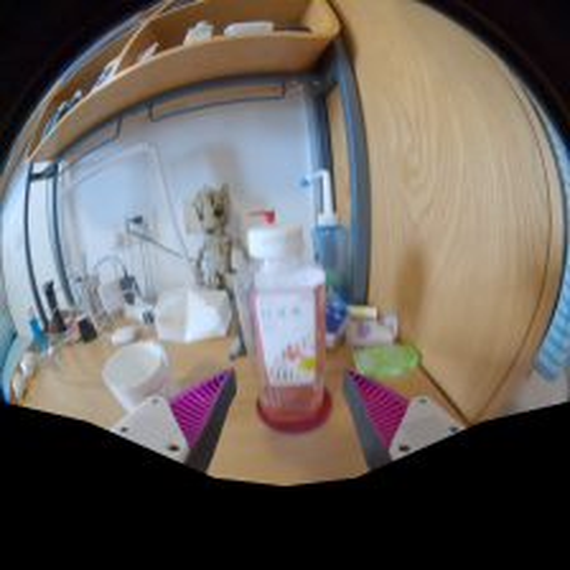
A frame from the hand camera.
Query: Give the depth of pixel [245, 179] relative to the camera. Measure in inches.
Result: Around 18.9 inches.
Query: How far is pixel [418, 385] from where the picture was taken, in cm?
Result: 21.7 centimetres, roughly.
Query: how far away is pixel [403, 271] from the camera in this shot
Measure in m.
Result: The camera is 0.280 metres from pixel [403, 271].
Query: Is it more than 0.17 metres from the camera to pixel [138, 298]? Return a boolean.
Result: true
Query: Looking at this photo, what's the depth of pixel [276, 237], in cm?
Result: It's roughly 14.2 centimetres from the lens.
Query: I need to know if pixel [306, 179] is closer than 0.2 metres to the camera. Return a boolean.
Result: false
